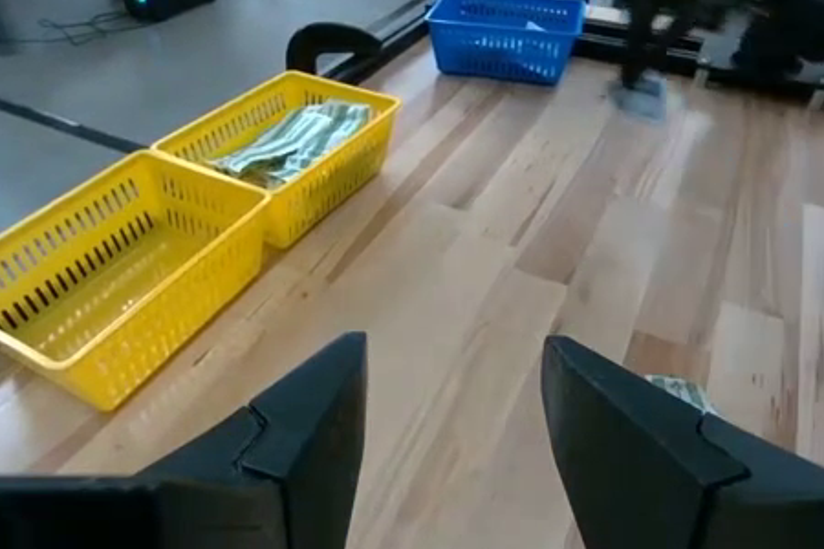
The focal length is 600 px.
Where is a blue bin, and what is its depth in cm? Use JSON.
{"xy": [506, 33], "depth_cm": 58.3}
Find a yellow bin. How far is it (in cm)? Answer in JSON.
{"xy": [103, 280], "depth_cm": 37.8}
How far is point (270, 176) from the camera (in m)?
0.406
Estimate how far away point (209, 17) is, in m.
3.342
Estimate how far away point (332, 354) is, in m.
0.096
